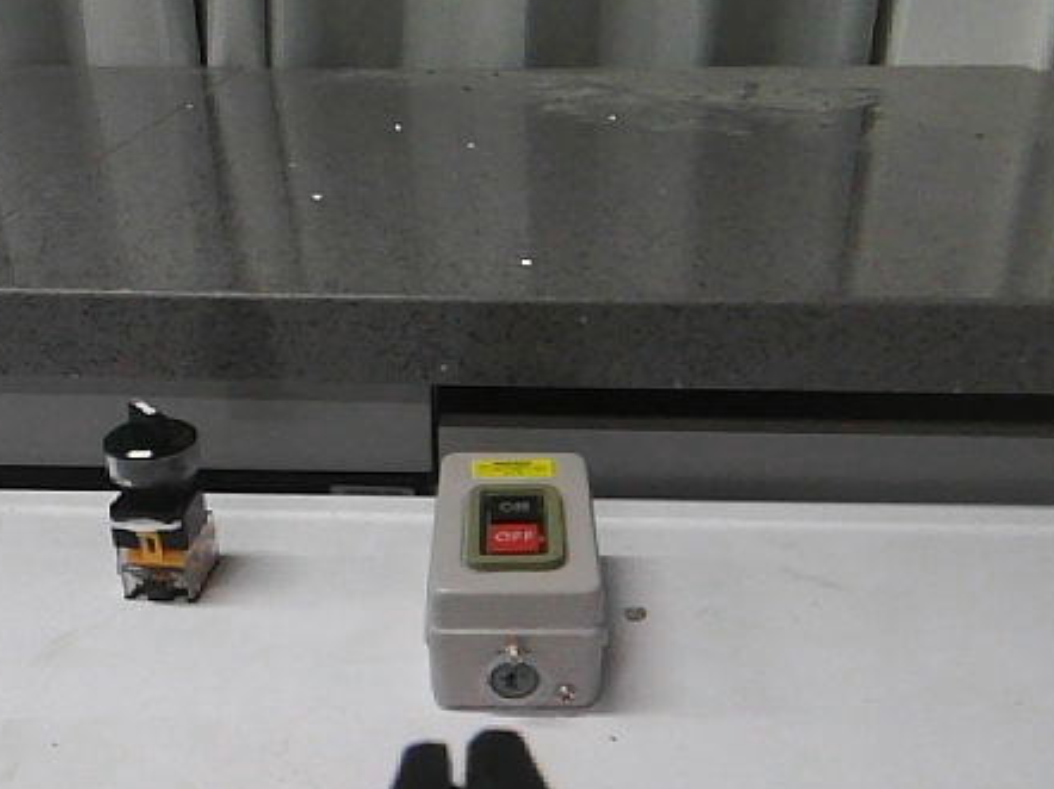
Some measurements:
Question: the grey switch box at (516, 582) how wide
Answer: Just about 2.2 inches.

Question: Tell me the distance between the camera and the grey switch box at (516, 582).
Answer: That's 14.8 inches.

